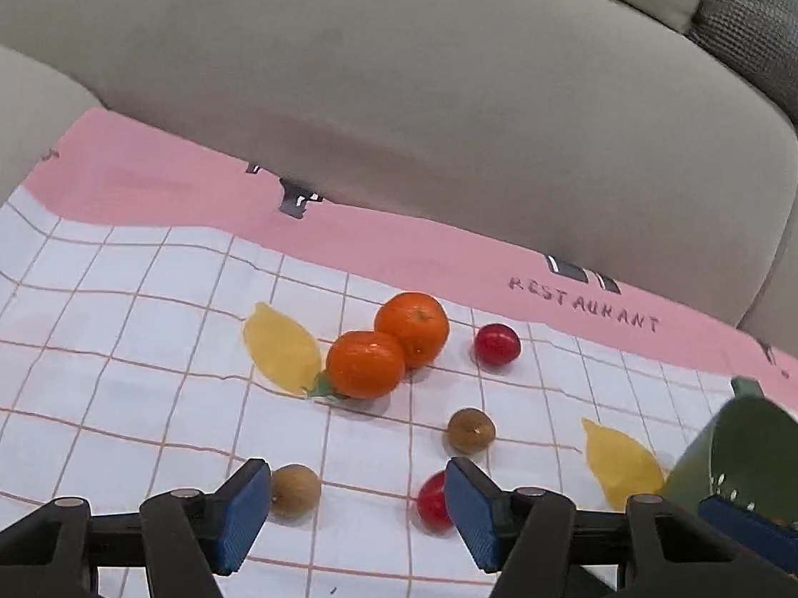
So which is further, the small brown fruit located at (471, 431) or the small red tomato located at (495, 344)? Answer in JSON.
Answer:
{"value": "small red tomato"}
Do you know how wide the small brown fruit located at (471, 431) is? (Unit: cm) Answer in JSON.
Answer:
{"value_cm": 2.7}
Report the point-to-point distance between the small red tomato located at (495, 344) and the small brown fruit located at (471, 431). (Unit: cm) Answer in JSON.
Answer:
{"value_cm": 8.1}
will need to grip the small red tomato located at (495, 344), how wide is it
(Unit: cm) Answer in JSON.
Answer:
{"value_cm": 3.3}
